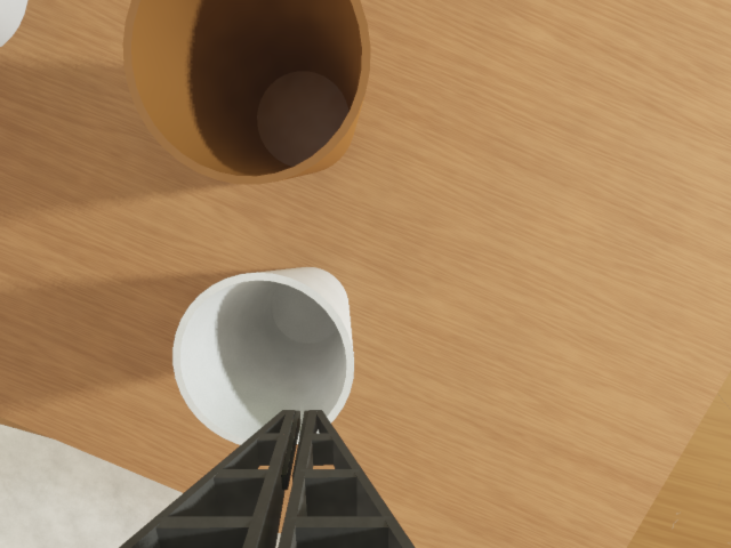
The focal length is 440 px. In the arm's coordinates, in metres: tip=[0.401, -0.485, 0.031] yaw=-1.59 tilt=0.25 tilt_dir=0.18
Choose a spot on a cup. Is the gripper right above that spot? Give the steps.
Cup: at (265, 349)
Where the gripper would land: (342, 319)
Gap right in the picture: about -0.048 m
Gap up in the picture: about -0.026 m
Picture right, in the arm's axes = (cos(yaw), sin(yaw)) = (cos(-1.59), sin(-1.59)) = (-0.019, -1.000)
Picture up, in the arm's axes = (-sin(yaw), cos(yaw)) = (1.000, -0.019)
Move = gap right * picture right + gap up * picture up = -0.048 * (-0.019, -1.000) + (-0.026) * (1.000, -0.019) = (-0.025, 0.048) m
Goal = tip + move = (0.401, -0.485) + (-0.025, 0.048) = (0.376, -0.437) m
Distance to move = sqrt((-0.025)^2 + 0.048^2) = 0.054 m
Lined up (within 0.02 m)? 0.054 >= 0.02, so no
